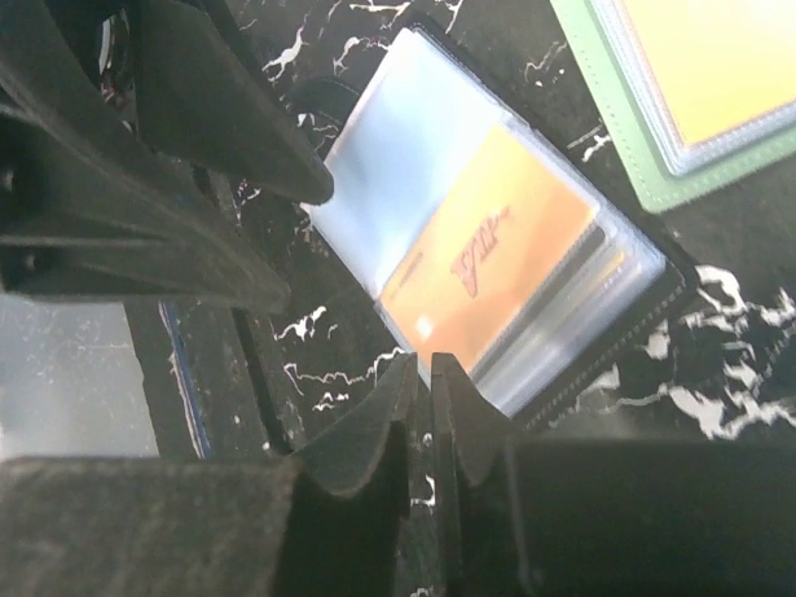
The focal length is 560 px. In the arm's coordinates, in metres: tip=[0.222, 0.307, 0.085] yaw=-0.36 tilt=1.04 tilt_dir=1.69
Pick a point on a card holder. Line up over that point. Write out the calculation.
Card holder: pixel (511, 273)
Going straight down, the gripper lands at: (515, 347)
Gap right in the image: about -0.001 m
Gap up in the image: about 0.025 m
Image right, in the arm's axes = (cos(yaw), sin(yaw)) = (cos(-0.36), sin(-0.36)) = (0.936, -0.352)
Image up, in the arm's axes = (-sin(yaw), cos(yaw)) = (0.352, 0.936)
Move = gap right * image right + gap up * image up = -0.001 * (0.936, -0.352) + 0.025 * (0.352, 0.936) = (0.008, 0.024) m
New position = tip + move = (0.222, 0.307) + (0.008, 0.024) = (0.230, 0.331) m
Length of the move = sqrt(0.008^2 + 0.024^2) = 0.025 m
Lined up before the move (within 0.02 m)? 0.025 >= 0.02, so no
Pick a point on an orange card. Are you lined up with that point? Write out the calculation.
Orange card: pixel (511, 220)
Going straight down, the gripper lands at: (515, 347)
Gap right in the image: about -0.001 m
Gap up in the image: about 0.043 m
Image right, in the arm's axes = (cos(yaw), sin(yaw)) = (cos(-0.36), sin(-0.36)) = (0.936, -0.352)
Image up, in the arm's axes = (-sin(yaw), cos(yaw)) = (0.352, 0.936)
Move = gap right * image right + gap up * image up = -0.001 * (0.936, -0.352) + 0.043 * (0.352, 0.936) = (0.014, 0.041) m
New position = tip + move = (0.222, 0.307) + (0.014, 0.041) = (0.236, 0.348) m
Length of the move = sqrt(0.014^2 + 0.041^2) = 0.043 m
Lined up (within 0.02 m)? 0.043 >= 0.02, so no
